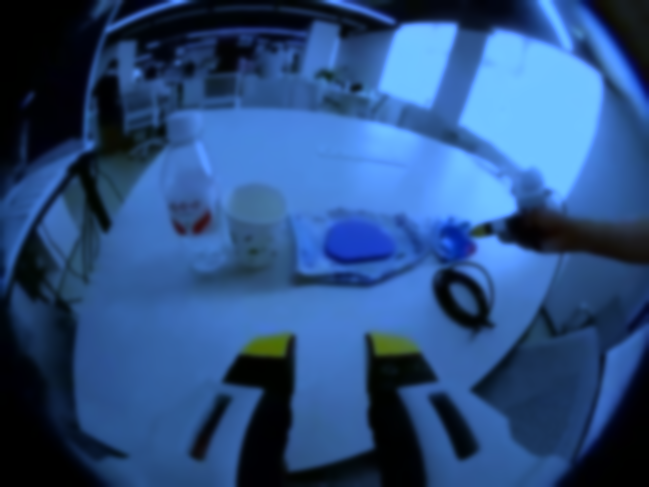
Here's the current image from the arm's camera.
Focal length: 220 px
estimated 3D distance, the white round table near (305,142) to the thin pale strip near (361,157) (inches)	6.7
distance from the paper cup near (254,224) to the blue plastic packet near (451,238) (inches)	13.4
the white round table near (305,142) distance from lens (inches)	22.8
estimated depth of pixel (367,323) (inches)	9.0
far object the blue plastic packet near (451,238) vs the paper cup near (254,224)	blue plastic packet
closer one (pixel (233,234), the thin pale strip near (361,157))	pixel (233,234)
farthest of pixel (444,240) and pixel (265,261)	pixel (444,240)
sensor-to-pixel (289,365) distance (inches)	3.2
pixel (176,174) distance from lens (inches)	5.4
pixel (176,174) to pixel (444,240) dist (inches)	15.5
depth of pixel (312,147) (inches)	22.0
